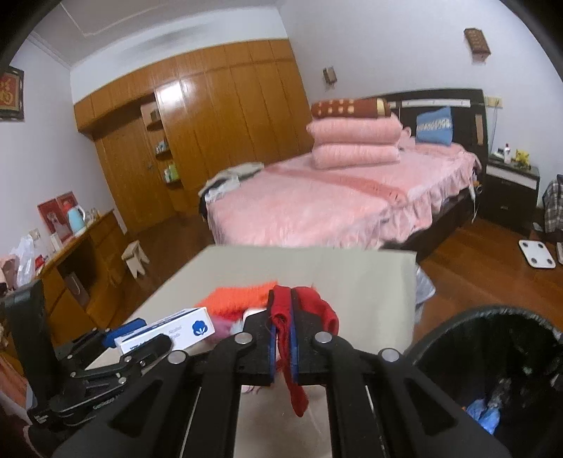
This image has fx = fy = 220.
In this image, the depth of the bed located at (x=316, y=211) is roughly 83 cm.
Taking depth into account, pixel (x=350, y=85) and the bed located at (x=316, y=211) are 246 cm apart.
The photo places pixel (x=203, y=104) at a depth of 253 cm.
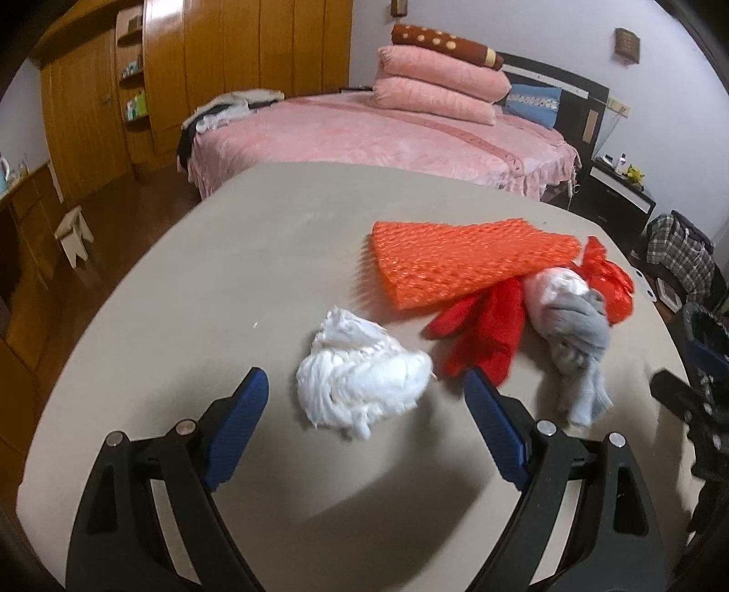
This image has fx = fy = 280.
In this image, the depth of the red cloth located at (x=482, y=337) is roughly 13 cm.
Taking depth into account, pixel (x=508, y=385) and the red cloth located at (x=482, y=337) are 4 cm apart.
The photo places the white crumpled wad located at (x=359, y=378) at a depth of 12 cm.
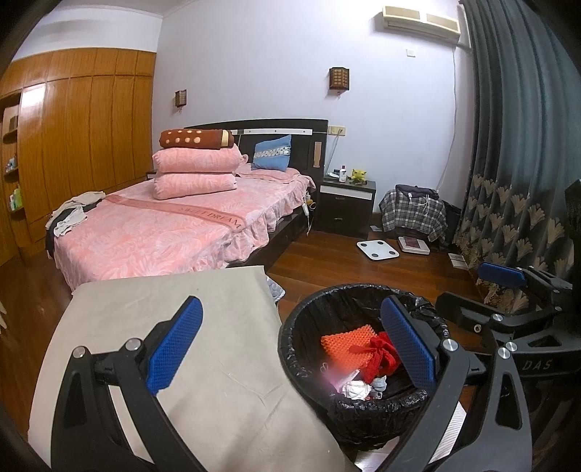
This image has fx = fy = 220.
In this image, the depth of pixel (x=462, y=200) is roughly 175 cm.
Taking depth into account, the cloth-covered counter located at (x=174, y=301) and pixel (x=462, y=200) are 244 cm apart.
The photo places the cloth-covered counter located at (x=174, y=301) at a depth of 46 cm.
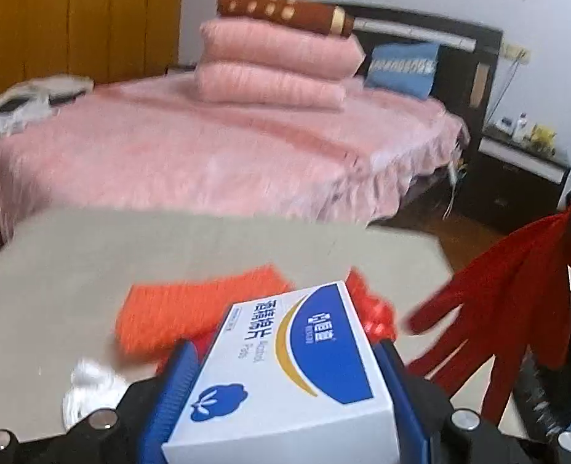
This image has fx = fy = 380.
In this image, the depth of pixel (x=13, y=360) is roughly 25 cm.
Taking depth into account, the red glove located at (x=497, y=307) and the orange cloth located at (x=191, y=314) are 22 cm apart.
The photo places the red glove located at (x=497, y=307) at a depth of 16 cm.
